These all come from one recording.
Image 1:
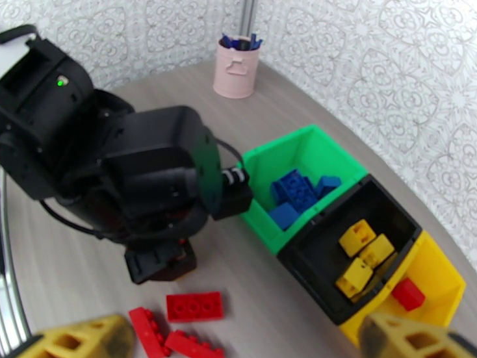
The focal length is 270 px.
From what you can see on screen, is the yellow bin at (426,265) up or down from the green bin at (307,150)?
down
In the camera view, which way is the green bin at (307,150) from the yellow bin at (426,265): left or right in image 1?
left
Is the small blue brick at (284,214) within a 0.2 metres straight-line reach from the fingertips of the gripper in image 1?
no
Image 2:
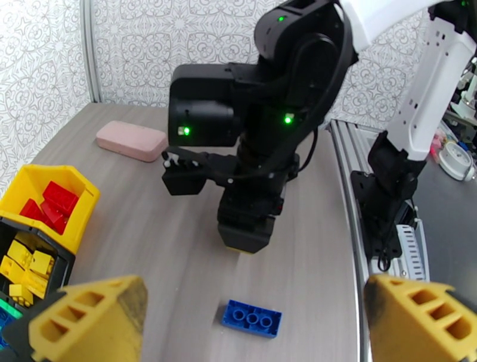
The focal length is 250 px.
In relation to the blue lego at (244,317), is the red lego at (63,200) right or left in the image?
left
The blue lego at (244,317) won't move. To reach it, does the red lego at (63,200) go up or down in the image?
down
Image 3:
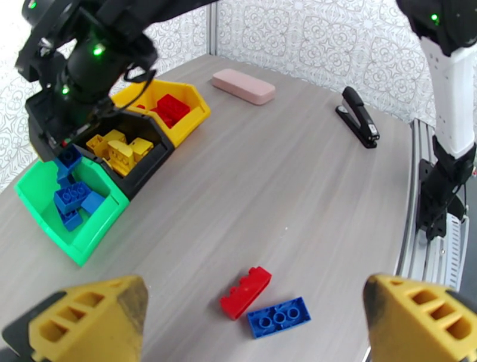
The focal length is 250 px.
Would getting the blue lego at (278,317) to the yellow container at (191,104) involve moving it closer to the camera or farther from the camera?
farther
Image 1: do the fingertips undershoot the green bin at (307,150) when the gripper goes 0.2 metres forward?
yes
